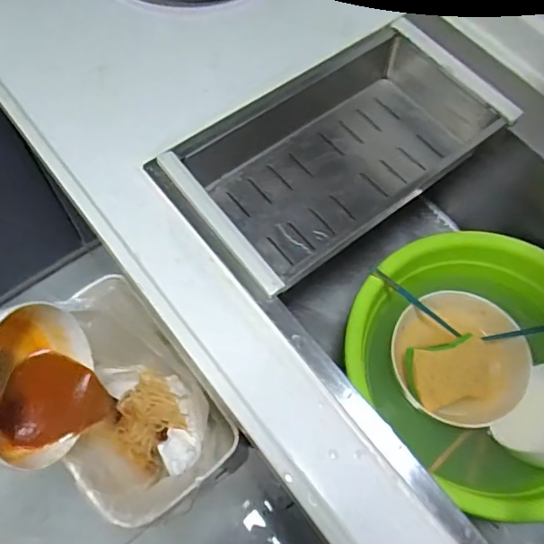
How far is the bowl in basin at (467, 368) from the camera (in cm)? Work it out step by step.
Endpoints: (391, 359), (533, 359)
Real size ~ 16.9 cm
Apparent size = 533 - 391 = 142 px
Focal length ~ 530 px
Distance = focal length * real size / apparent size = 530 * 16.9 / 142 = 63.1 cm
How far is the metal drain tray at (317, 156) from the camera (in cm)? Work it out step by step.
Endpoints: (204, 238), (459, 59)
Real size ~ 37.5 cm
Apparent size = sqrt((459 - 204)**2 + (238 - 59)**2) = 312 px
Distance = focal length * real size / apparent size = 530 * 37.5 / 312 = 63.7 cm
